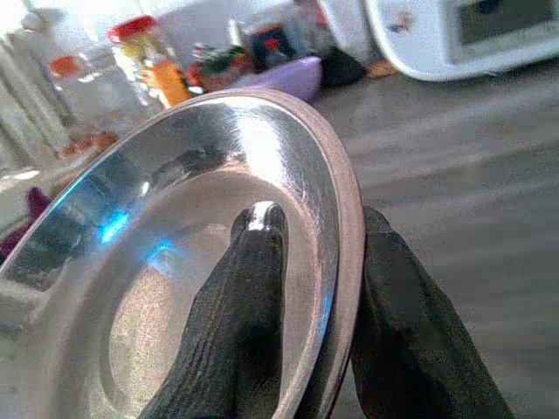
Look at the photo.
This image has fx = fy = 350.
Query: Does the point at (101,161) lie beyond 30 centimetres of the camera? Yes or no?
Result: No
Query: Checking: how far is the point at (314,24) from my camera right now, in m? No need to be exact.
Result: 0.64 metres
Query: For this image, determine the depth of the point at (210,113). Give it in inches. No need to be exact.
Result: 6 inches
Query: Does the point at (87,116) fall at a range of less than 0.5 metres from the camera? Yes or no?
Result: No
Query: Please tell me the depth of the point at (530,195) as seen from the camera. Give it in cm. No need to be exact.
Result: 21 centimetres
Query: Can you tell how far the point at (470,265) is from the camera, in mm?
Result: 184 millimetres
